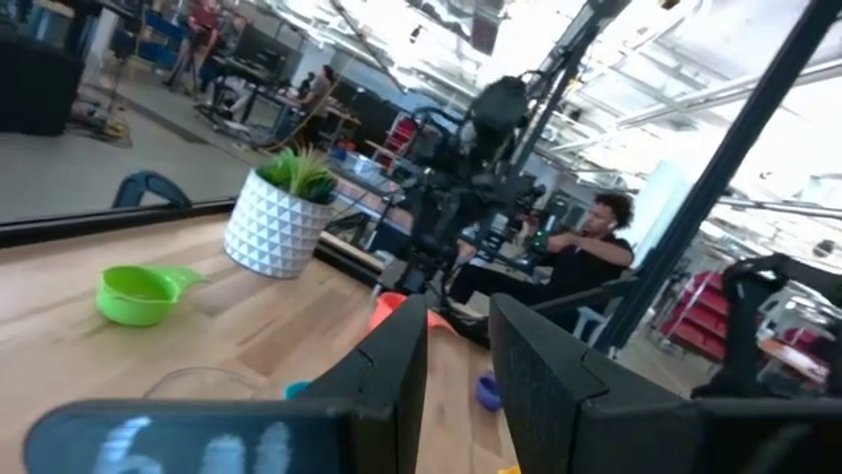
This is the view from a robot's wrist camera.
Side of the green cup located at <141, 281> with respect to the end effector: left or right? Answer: left
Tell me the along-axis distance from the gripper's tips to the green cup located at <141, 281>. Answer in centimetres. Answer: 28.4
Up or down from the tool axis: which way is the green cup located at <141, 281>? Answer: down
